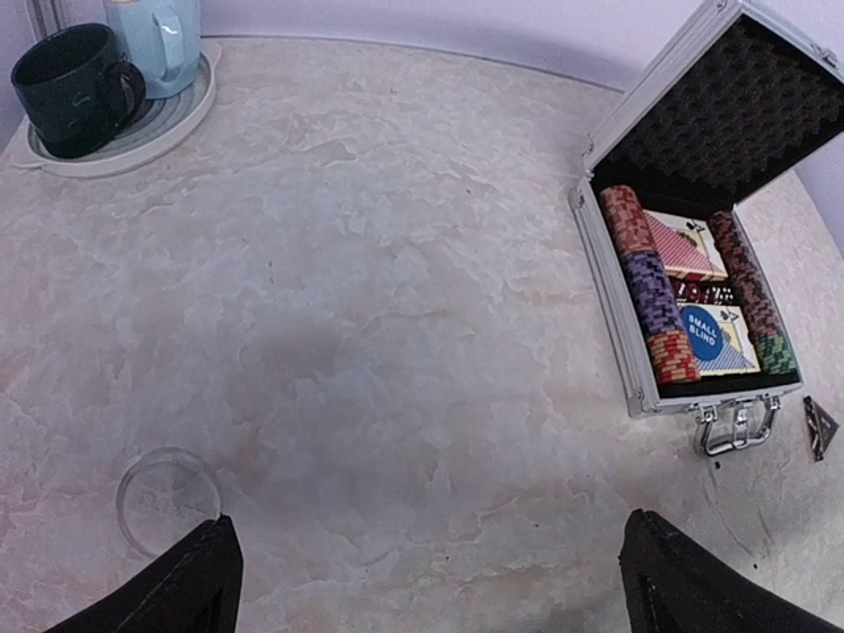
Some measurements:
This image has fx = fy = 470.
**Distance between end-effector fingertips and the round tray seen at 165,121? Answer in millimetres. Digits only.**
391

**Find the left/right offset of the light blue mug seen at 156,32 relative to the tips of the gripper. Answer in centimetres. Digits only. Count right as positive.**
-20.1

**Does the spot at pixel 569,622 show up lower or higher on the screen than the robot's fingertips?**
lower

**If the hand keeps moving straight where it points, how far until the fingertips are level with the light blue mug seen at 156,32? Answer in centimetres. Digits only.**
27.0

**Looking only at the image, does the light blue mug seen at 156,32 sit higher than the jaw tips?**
yes

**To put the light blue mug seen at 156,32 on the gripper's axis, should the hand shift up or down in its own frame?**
up

